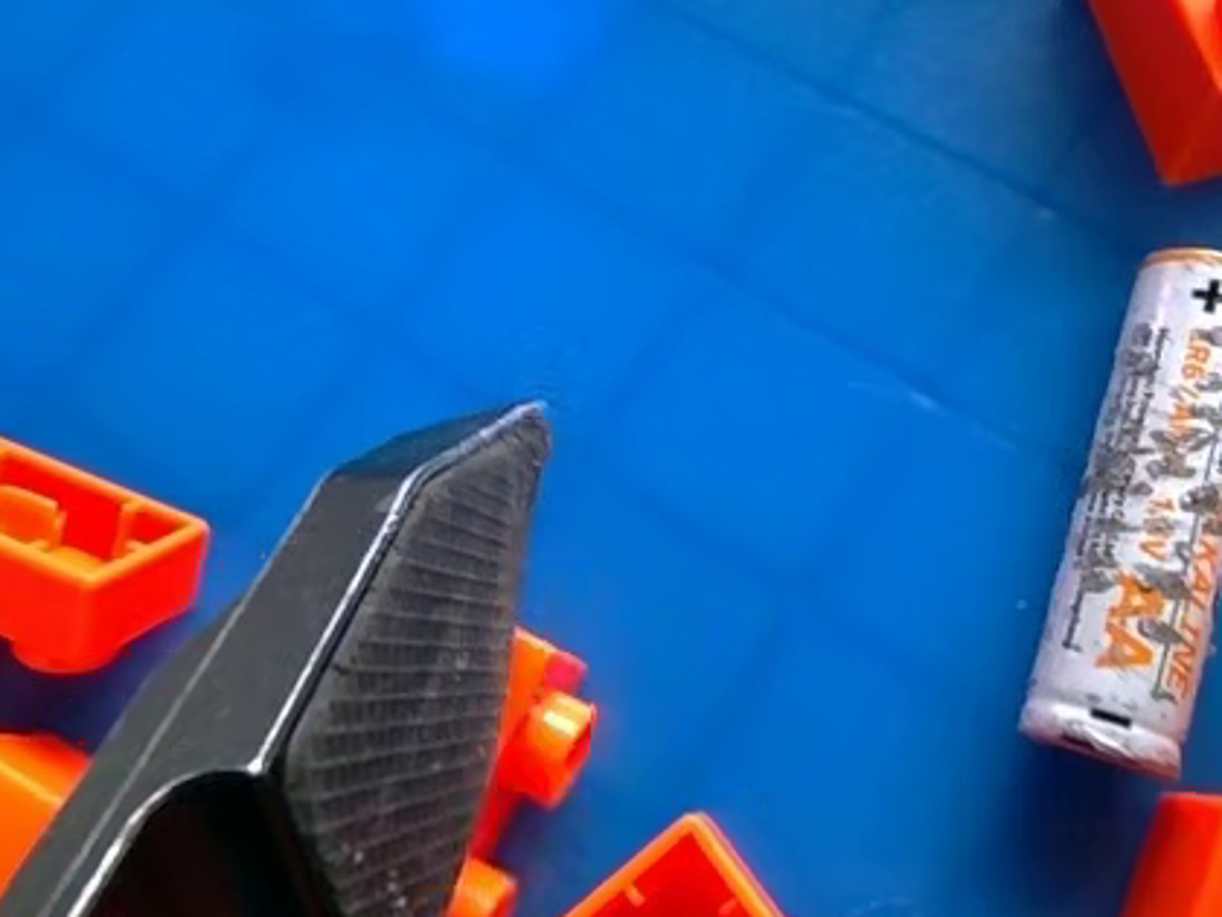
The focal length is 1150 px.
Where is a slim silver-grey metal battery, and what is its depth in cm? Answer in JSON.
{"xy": [1150, 507], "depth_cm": 11.4}
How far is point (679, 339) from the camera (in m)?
0.138
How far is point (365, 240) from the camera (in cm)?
14.4
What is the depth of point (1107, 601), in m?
0.112
